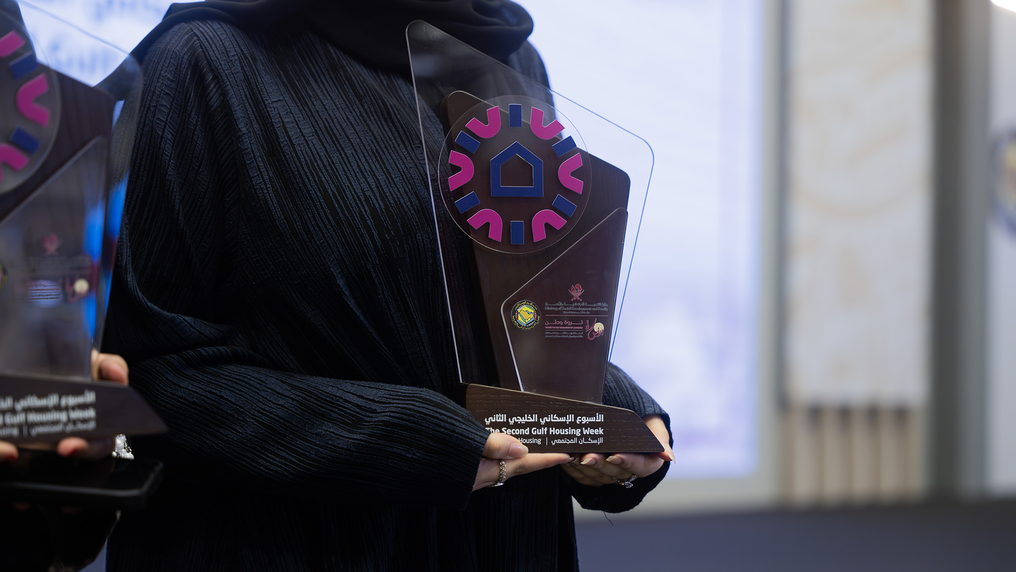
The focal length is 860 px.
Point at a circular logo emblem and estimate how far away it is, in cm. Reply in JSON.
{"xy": [515, 173], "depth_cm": 62.2}
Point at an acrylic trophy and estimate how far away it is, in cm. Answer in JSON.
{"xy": [528, 243], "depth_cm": 62.7}
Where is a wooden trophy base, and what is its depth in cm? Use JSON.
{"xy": [559, 422], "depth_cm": 60.1}
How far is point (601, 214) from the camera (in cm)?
64.6
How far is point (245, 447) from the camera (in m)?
0.564
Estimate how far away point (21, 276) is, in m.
0.481
